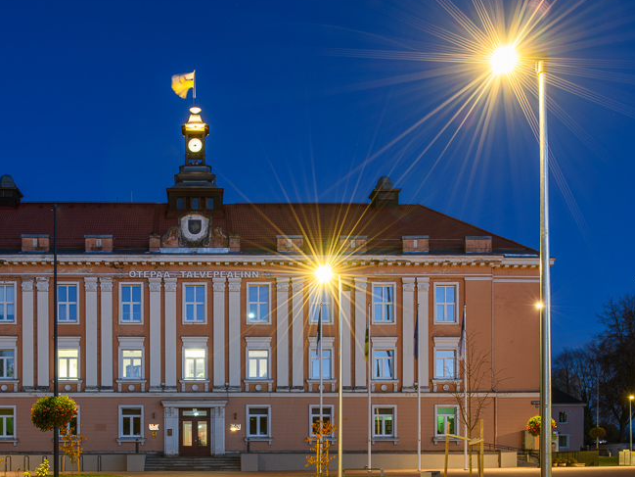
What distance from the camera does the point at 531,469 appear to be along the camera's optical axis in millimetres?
44192

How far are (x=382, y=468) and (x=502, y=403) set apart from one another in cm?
987

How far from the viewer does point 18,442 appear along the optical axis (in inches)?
1817

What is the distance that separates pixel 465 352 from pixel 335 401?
8163mm

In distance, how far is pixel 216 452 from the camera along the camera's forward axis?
4758 centimetres

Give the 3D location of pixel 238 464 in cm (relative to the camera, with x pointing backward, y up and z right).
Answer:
(-4611, -1267, -447)

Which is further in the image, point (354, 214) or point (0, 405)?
point (354, 214)

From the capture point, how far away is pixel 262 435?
4824 centimetres

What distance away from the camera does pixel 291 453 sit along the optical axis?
47.1 meters

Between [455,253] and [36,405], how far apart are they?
27.7 meters

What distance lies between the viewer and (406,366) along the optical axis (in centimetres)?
4964

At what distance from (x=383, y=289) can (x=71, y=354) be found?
19.0m

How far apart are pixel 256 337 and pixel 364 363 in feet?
21.4

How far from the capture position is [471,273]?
167 feet

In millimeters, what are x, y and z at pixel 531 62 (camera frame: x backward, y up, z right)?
(-11828, 2461, 2964)

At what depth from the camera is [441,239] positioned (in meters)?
52.7

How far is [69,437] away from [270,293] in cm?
1473

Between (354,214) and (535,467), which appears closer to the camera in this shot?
(535,467)

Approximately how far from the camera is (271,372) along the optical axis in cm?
4912

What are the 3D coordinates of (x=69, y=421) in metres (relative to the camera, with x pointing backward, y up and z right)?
(-34.03, -7.77, -10.47)
